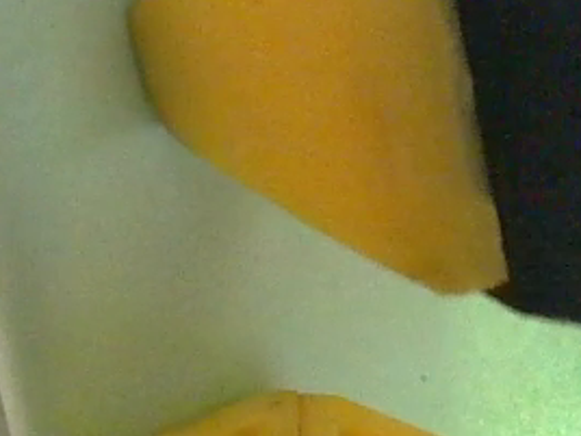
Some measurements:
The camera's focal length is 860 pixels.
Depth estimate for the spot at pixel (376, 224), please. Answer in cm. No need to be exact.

The depth is 6 cm.

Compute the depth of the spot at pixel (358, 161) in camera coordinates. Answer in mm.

Estimated at 63 mm.

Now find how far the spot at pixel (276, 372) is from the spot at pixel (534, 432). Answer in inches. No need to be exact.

My estimate is 2 in.

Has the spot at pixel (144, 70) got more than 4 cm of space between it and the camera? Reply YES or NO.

YES

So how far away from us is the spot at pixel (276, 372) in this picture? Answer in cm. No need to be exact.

I'd say 9 cm.

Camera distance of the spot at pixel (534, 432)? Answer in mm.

Roughly 124 mm from the viewpoint.

